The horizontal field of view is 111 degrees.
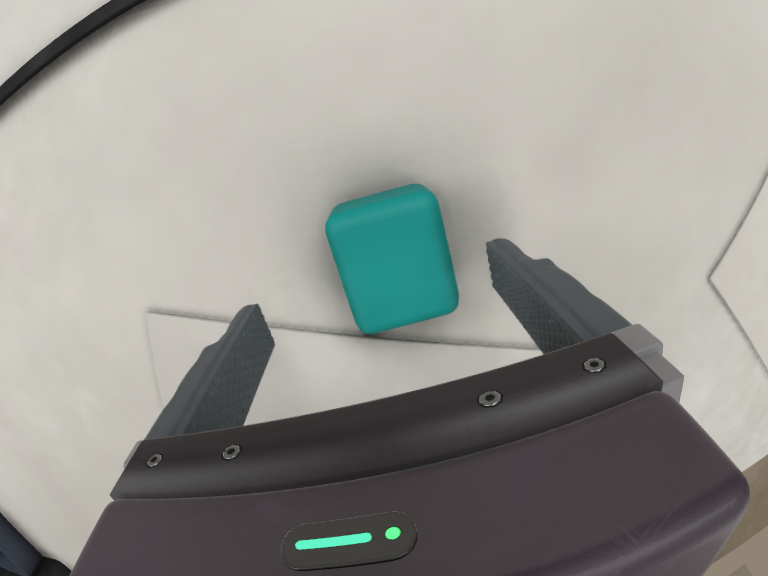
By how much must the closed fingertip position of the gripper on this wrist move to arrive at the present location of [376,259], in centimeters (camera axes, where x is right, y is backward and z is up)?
(0.0, 0.4, 1.7)

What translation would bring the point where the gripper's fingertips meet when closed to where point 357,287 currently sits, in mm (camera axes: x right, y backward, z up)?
(-9, -1, 4)

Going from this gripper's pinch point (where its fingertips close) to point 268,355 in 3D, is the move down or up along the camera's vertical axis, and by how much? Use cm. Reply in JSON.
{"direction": "down", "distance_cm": 2.8}

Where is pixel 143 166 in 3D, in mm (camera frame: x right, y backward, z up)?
(-141, -196, 71)

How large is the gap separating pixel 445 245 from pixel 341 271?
50 millimetres

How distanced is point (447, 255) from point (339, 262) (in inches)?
2.00

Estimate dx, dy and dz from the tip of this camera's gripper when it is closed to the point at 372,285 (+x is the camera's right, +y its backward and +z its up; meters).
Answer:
(-0.001, -0.001, 0.005)

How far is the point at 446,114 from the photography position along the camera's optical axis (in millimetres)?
195

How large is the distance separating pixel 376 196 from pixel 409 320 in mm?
63

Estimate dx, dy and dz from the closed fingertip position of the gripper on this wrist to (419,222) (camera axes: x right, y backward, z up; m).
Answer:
(0.020, 0.009, 0.033)

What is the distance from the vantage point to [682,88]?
186 mm

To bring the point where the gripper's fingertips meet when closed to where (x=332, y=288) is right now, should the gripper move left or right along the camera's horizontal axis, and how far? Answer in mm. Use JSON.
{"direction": "left", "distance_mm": 26}

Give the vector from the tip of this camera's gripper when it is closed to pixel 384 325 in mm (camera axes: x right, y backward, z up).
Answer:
(4, -10, -15)

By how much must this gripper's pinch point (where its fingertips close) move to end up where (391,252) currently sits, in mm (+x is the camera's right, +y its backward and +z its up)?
(7, 5, 20)

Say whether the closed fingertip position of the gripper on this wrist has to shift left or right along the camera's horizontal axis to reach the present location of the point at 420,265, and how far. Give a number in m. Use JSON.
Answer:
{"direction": "right", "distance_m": 0.021}

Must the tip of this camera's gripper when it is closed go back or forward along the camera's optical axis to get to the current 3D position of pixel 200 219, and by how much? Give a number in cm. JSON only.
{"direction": "forward", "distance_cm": 2.5}

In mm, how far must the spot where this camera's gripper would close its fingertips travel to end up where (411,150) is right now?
80

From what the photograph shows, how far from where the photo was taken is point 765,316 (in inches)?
9.95

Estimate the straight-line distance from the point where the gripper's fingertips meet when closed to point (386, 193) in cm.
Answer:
5.1

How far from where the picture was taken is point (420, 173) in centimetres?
20.7
